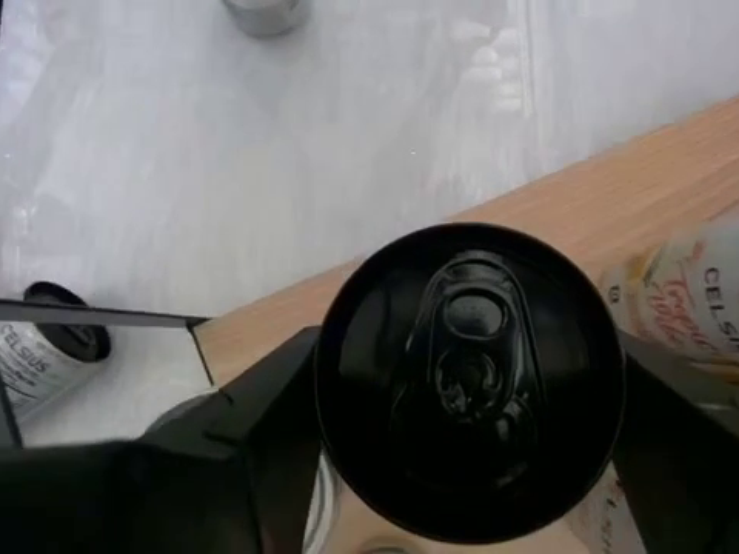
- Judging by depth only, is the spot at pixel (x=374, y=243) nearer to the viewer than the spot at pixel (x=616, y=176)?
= nope
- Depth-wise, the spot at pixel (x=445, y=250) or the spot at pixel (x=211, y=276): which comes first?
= spot at pixel (x=445, y=250)
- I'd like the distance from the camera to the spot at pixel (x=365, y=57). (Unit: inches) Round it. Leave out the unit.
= 13
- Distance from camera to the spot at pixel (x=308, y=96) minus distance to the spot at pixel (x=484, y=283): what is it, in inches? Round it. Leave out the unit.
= 9
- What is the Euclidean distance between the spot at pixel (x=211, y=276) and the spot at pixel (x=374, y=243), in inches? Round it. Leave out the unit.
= 4
